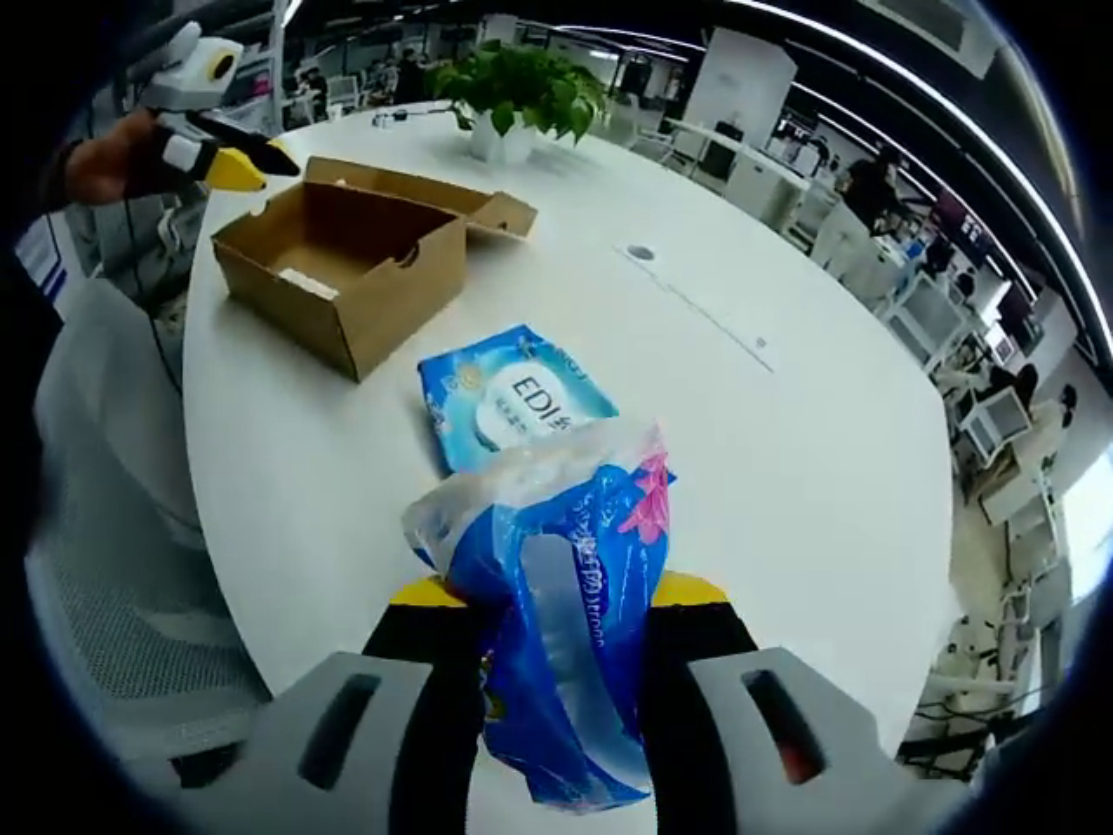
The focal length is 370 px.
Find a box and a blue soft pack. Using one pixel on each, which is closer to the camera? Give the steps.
Box: at (350, 260), depth ≈ 37.2 cm
Blue soft pack: at (499, 392), depth ≈ 25.6 cm
Depths: 25.6 < 37.2
Closer to the camera: blue soft pack
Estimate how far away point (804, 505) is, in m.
0.29
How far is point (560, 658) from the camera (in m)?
0.07
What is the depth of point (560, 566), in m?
0.07
